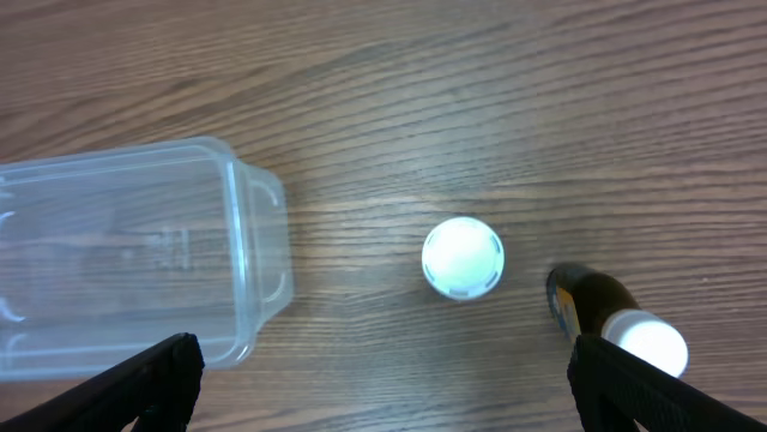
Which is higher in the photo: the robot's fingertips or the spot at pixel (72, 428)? the robot's fingertips
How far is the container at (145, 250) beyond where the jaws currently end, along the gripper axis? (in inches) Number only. 8.6
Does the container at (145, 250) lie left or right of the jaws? left
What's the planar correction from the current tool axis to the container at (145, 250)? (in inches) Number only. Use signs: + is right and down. (-8.1, 3.8)
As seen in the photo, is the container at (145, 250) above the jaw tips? yes
